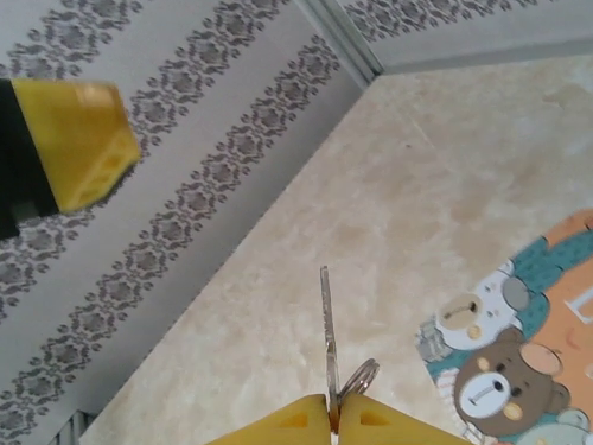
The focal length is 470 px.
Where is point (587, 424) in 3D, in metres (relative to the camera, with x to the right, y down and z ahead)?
(0.123, 0.085, 0.184)

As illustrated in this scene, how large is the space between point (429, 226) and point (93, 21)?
1.702 feet

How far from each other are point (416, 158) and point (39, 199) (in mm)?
411

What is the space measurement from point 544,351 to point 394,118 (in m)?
0.463

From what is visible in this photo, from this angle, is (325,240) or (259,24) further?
(259,24)

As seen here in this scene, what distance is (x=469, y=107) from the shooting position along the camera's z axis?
0.526 meters

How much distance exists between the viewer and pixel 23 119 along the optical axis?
201 millimetres

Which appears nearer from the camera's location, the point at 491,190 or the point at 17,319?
the point at 491,190

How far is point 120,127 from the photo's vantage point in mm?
183

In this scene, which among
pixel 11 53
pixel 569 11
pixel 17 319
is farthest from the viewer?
pixel 17 319

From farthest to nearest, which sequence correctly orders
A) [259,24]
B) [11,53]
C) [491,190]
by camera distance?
[259,24] > [11,53] > [491,190]

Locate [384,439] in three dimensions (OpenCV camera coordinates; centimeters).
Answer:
(1.4, 3.4, 7.0)

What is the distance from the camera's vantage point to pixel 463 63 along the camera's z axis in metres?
0.611

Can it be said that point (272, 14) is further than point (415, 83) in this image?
Yes

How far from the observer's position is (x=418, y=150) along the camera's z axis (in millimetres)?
542

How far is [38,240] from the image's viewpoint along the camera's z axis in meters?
0.671

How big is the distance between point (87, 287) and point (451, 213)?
1.760 ft

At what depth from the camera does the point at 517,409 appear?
207mm

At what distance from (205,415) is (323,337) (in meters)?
0.163

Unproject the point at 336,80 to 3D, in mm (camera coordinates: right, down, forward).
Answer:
(69, -244, 810)

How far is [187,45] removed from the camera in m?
0.699

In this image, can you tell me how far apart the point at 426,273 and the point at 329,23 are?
20.38 inches

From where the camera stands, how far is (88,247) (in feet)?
2.270
